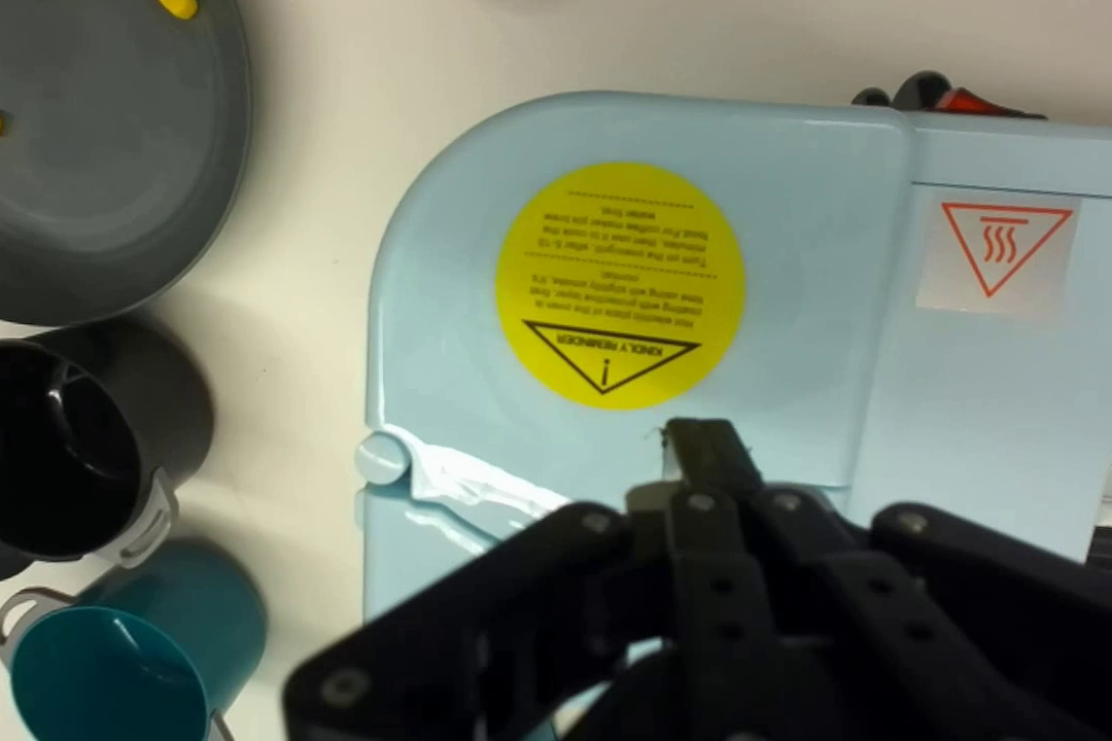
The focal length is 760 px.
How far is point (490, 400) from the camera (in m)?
0.211
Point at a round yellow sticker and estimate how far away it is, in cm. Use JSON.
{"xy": [620, 284], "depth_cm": 19.8}
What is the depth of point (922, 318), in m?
0.197
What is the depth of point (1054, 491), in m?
0.206
